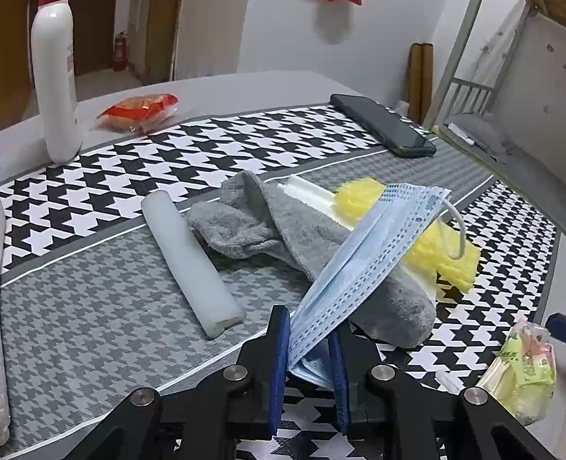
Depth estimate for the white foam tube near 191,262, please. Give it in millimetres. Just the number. 163
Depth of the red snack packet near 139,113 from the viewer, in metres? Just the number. 0.267
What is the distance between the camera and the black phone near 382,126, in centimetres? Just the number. 35.8
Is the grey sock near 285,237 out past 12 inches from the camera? no
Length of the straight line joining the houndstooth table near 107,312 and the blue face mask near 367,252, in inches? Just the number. 5.3
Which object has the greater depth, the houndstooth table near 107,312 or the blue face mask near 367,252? houndstooth table
